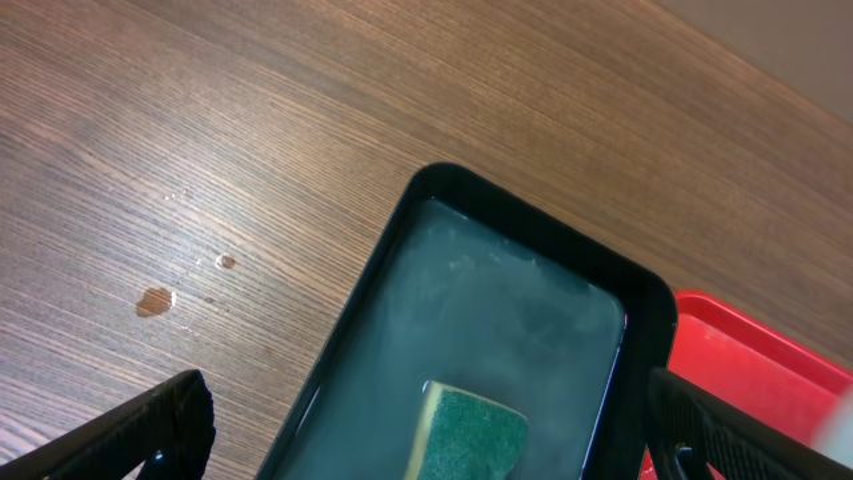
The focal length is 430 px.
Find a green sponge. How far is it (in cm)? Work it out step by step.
Location: (472, 432)
Endpoints: (417, 429), (518, 455)
Span in the image = √((518 - 417)² + (455 - 429)²) = 104 px
Actual span ≈ 5.6 cm
Depth = focal length × actual span / span in the image = 430 × 5.6 / 104 = 23.2 cm
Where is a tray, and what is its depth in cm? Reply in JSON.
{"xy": [520, 298], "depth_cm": 28.6}
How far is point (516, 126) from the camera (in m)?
0.324
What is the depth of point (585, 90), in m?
0.349
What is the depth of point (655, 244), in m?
0.325
